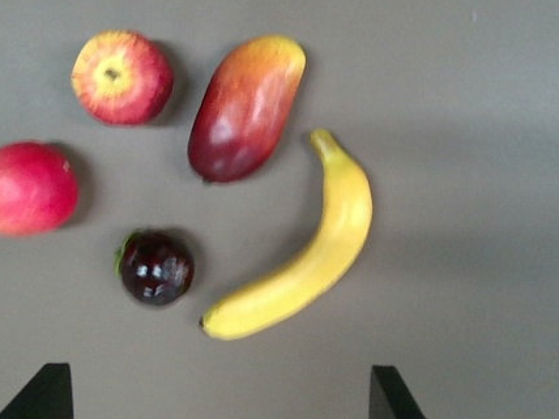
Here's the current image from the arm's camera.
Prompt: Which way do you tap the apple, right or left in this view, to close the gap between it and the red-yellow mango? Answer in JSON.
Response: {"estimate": "right"}

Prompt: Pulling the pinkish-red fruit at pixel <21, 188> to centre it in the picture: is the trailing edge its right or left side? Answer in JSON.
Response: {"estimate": "left"}

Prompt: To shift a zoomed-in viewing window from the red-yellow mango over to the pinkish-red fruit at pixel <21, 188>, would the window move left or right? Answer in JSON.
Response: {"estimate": "left"}

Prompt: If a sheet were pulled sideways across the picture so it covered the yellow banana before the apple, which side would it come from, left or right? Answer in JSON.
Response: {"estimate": "right"}

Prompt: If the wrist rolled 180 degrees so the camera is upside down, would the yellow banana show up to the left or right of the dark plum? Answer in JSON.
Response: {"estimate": "left"}

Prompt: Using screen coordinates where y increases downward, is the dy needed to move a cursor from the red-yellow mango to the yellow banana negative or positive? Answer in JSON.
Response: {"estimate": "positive"}

